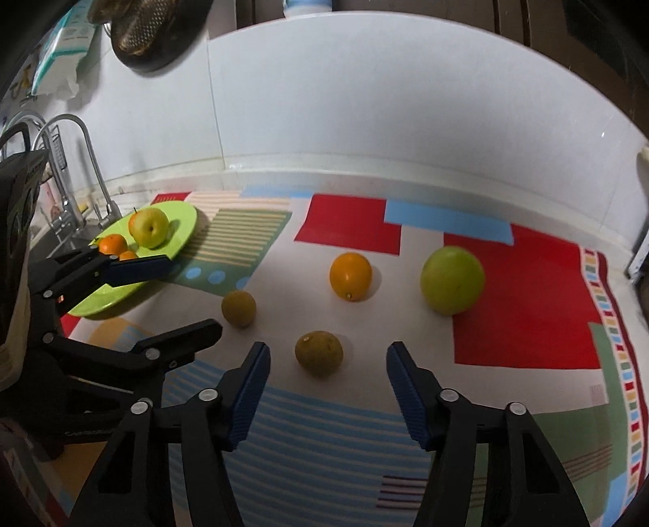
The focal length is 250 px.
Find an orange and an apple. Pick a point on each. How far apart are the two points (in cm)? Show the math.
Orange: pixel (350, 273), depth ≈ 17.8 cm
Apple: pixel (152, 222), depth ≈ 22.5 cm
Difference across the image ≈ 22.2 cm
Depth difference = 22.5 − 17.8 = 4.7 cm
Total distance = √(difference across the image² + depth difference²) = √(22.2² + 4.7²) = 22.7 cm
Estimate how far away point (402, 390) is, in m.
0.09
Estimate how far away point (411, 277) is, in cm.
20.8
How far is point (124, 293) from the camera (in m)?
0.18
